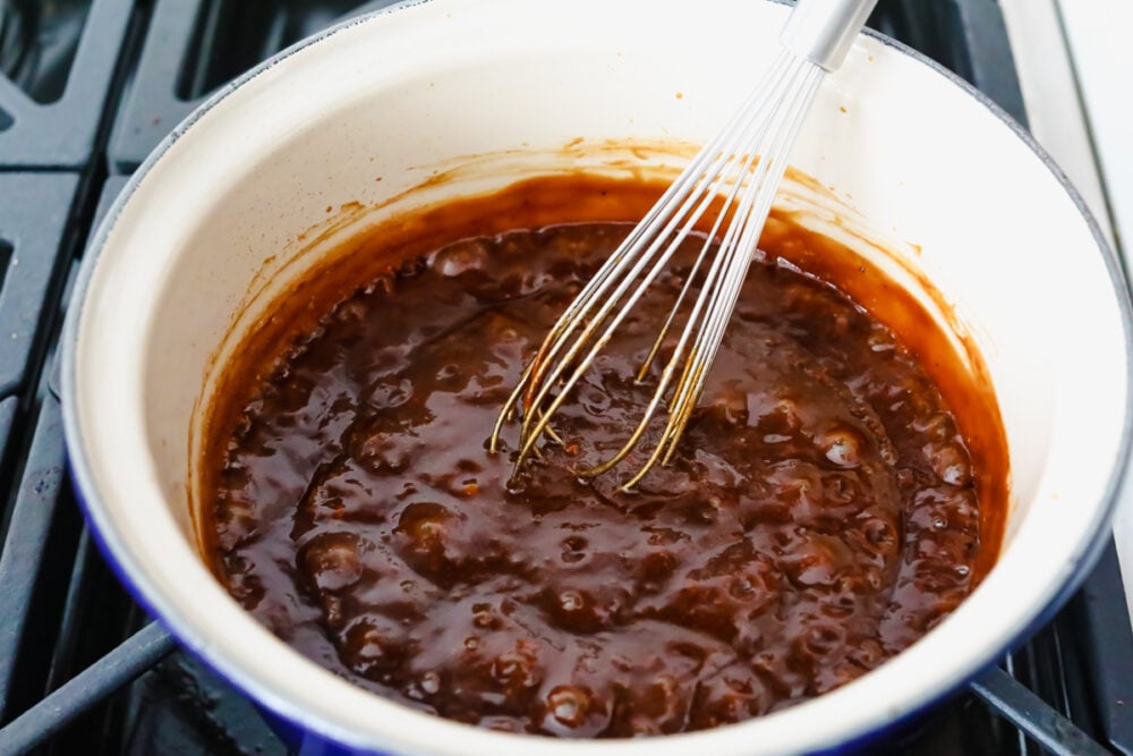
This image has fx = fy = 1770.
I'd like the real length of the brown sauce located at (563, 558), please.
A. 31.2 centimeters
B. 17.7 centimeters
B
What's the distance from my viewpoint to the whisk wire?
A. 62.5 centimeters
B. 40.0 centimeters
B
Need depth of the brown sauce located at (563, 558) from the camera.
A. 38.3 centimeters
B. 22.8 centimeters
A
